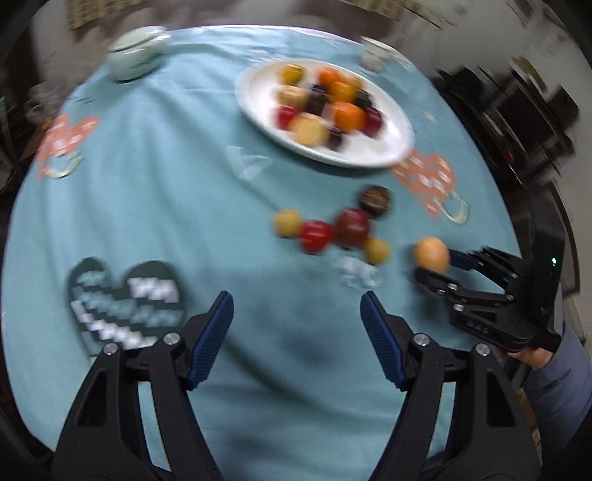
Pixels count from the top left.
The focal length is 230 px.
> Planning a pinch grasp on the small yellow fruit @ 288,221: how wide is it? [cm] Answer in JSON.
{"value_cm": 2.6}
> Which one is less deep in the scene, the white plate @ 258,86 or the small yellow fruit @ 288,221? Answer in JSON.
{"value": "small yellow fruit"}
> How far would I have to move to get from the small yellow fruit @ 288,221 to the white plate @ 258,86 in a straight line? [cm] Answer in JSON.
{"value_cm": 22.1}
